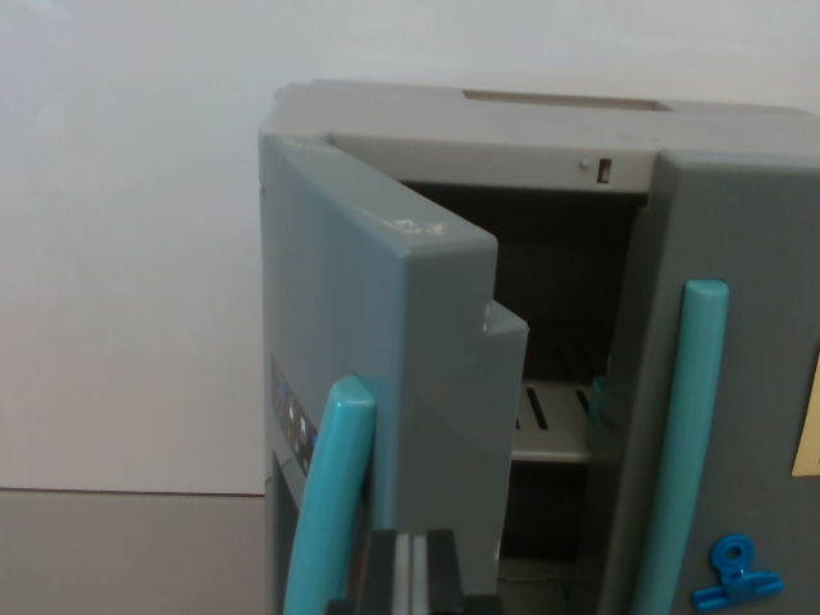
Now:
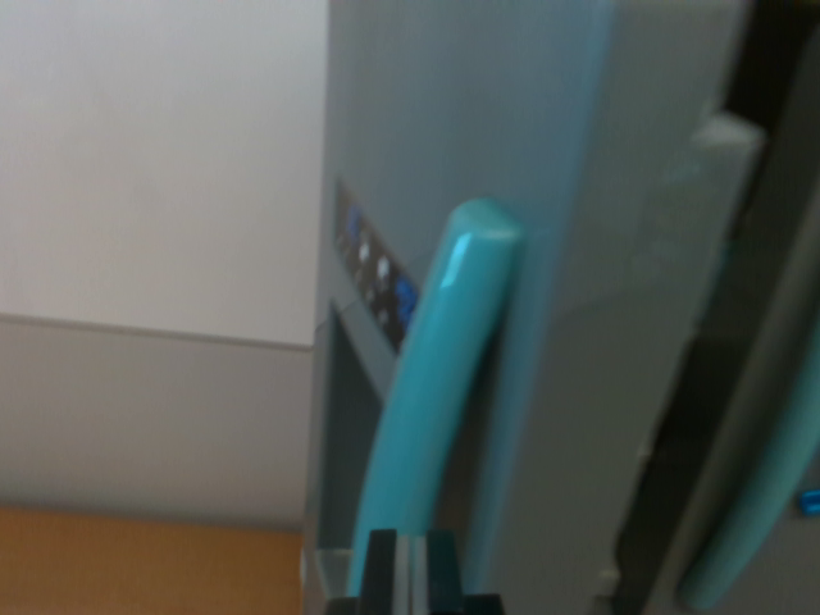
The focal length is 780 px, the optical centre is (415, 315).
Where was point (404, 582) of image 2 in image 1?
on the gripper
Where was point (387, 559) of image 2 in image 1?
on the gripper
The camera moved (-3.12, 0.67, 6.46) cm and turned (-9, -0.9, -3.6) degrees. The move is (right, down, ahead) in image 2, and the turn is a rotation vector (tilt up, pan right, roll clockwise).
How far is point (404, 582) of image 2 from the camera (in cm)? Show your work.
Match in image 1: it moves with the camera, so can't triangulate
Estimated depth ≈ 12.9 cm
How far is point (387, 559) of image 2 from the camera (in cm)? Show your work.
Match in image 1: it moves with the camera, so can't triangulate
Estimated depth ≈ 13.6 cm
